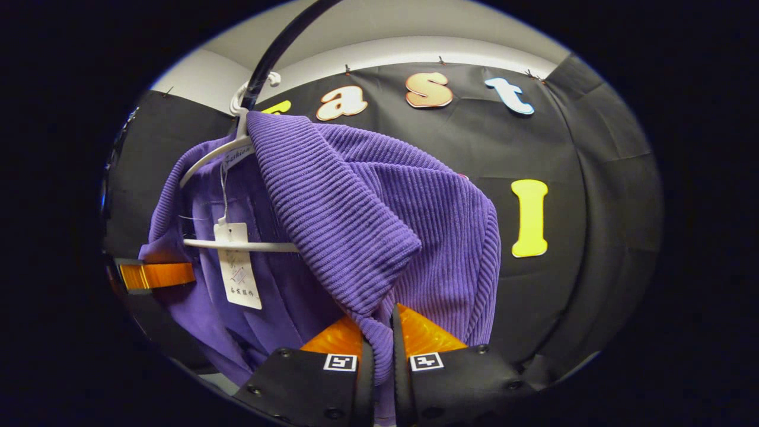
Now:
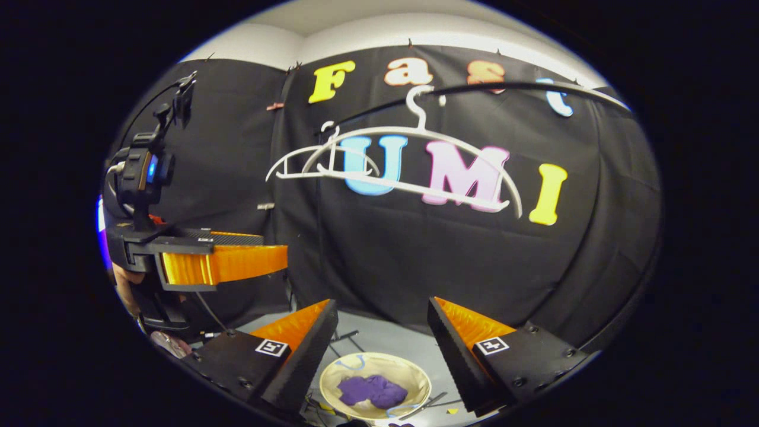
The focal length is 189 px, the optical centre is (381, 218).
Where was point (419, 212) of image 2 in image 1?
hidden
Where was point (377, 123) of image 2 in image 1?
hidden
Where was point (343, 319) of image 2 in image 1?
hidden
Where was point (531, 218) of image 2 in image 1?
[516, 253]
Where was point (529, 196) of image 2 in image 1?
[508, 226]
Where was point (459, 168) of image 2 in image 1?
hidden
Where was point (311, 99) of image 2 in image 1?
hidden
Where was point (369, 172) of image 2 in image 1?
hidden
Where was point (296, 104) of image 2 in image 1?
hidden
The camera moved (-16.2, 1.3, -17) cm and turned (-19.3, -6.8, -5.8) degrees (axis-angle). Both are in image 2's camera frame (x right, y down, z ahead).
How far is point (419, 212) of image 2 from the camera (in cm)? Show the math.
In image 1: hidden, so can't triangulate
Estimated depth ≈ 79.4 cm
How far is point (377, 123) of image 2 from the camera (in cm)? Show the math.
In image 1: hidden, so can't triangulate
Estimated depth ≈ 75.9 cm
